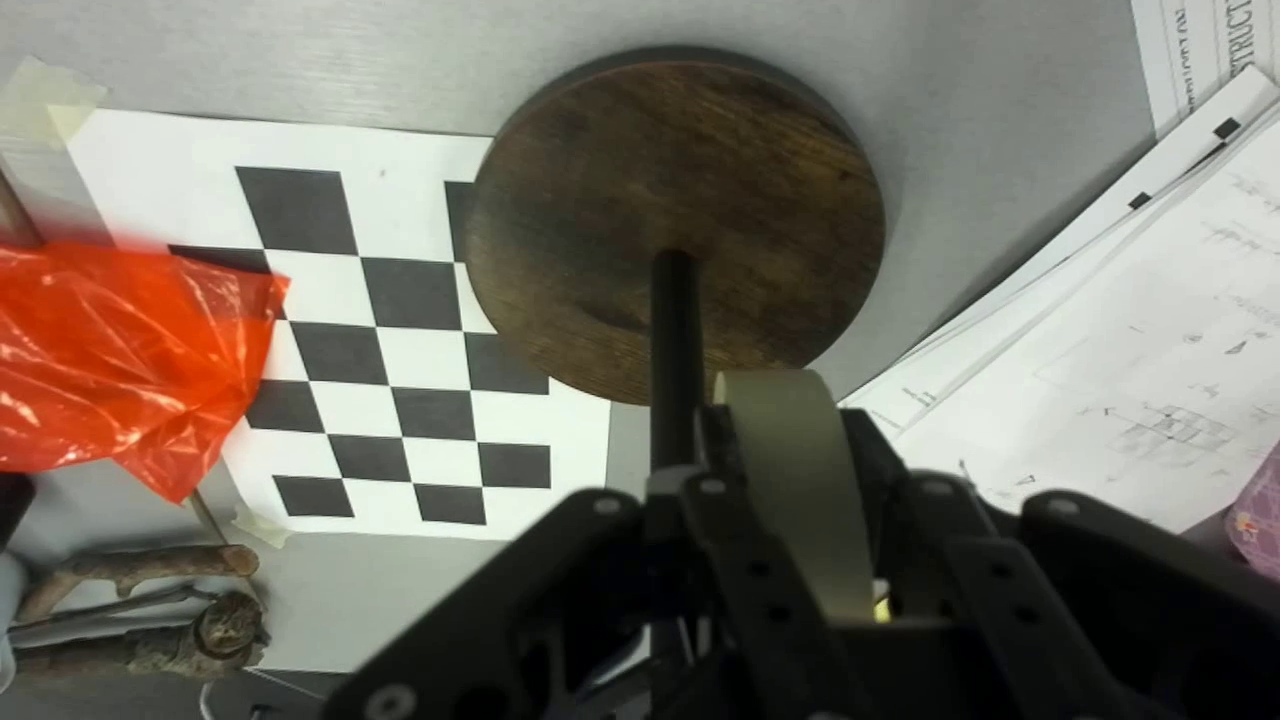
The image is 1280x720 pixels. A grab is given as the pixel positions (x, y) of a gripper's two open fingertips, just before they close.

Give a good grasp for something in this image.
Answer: [[92, 553], [149, 589]]

